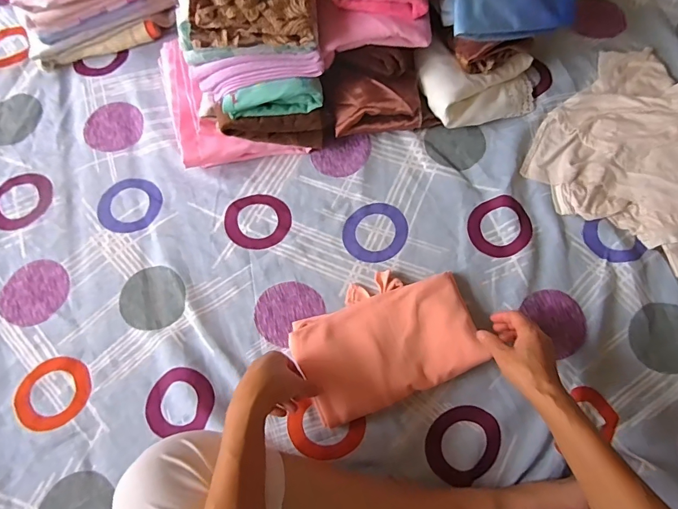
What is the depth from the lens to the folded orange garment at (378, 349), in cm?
53.2
